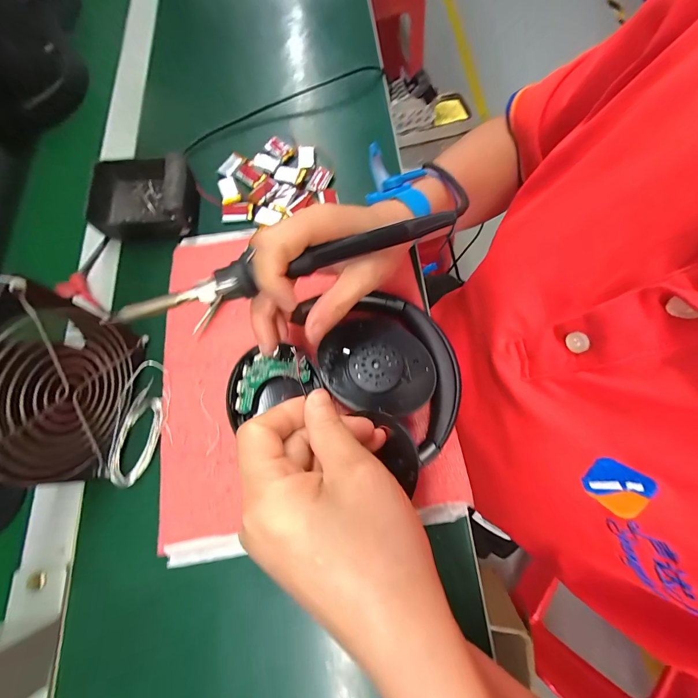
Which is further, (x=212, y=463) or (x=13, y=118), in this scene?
(x=13, y=118)

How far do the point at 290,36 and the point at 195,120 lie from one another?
0.397 m

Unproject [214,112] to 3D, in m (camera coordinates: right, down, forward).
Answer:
(-0.428, -0.751, 1.027)

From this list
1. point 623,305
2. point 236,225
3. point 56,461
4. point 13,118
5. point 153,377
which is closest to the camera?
point 623,305

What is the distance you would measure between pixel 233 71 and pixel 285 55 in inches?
6.05

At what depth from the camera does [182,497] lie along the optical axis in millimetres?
246

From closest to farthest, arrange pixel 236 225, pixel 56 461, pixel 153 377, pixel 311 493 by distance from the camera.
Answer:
pixel 311 493
pixel 56 461
pixel 153 377
pixel 236 225

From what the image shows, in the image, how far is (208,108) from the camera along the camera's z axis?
39.44 inches

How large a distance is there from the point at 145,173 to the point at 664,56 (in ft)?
1.386

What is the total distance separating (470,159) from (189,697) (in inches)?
18.49

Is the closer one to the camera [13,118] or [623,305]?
[623,305]

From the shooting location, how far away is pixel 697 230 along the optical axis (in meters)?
0.137

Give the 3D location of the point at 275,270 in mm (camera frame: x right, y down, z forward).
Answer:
(-39, -42, 173)

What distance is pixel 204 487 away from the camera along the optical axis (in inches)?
9.80

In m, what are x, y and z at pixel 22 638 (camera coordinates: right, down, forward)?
(-0.222, 0.196, 0.219)

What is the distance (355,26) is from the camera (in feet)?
2.655

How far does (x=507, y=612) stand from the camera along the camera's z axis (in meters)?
0.594

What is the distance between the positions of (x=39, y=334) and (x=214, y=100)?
111.0cm

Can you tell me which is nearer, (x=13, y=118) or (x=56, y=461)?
(x=56, y=461)

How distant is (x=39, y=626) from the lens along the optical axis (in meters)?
0.224

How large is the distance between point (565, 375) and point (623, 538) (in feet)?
0.279

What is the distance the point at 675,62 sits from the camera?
16.0 centimetres

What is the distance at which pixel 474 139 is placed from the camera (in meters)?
0.299
